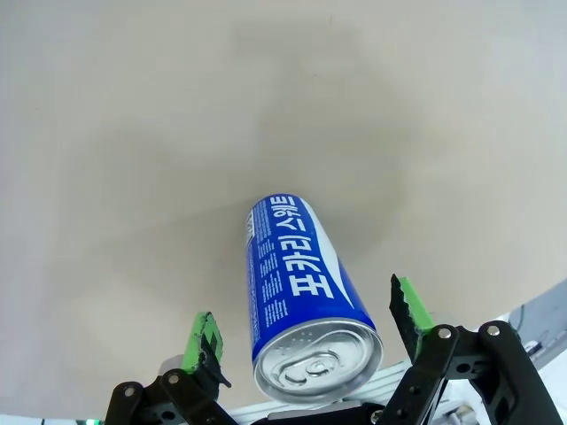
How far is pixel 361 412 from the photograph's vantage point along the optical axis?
7.2 centimetres

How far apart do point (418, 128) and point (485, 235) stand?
132mm

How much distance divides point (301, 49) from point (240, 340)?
0.794 feet

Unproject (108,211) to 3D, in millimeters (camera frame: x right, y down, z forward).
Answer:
(-128, -5, 211)

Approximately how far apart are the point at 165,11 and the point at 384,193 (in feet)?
0.65

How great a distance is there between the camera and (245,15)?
17.0 cm

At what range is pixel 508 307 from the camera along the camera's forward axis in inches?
12.40

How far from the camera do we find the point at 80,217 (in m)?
0.21

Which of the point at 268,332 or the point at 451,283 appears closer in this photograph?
the point at 268,332

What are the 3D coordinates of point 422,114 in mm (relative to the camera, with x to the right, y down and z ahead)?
(99, -75, 209)

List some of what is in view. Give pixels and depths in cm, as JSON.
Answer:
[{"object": "blue can", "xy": [300, 283], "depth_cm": 12.2}]

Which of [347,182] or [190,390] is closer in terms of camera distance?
[190,390]

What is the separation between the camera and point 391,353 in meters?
0.31

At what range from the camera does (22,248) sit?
21.3 cm

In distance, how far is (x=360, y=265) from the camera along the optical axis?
25.6 cm

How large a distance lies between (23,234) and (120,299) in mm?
105

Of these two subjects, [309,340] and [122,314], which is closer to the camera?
[309,340]

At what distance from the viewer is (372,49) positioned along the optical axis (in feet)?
0.61
